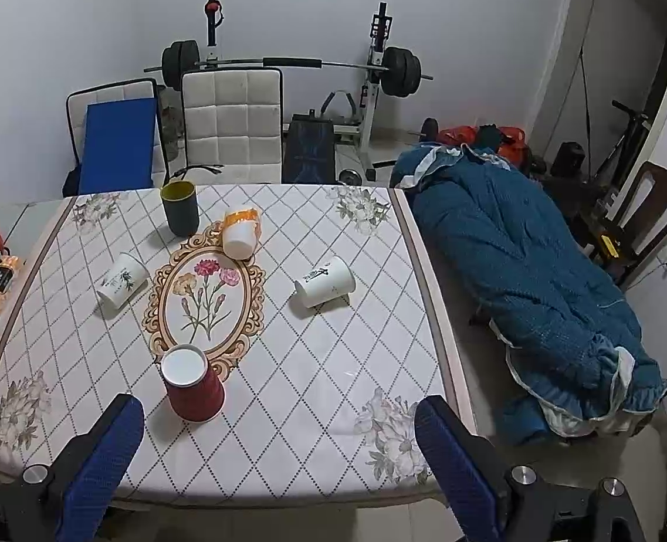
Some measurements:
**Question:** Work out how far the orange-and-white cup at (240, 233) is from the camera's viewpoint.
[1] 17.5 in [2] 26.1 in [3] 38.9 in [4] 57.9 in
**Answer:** [2]

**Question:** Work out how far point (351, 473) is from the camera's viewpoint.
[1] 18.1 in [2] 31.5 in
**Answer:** [1]

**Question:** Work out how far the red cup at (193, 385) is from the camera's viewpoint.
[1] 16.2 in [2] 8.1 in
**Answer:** [1]

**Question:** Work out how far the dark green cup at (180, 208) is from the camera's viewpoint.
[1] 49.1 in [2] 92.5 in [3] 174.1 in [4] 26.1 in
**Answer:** [4]

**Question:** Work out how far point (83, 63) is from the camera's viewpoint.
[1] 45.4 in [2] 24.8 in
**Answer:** [1]

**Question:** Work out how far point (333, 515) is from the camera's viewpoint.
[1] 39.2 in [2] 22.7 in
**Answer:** [1]

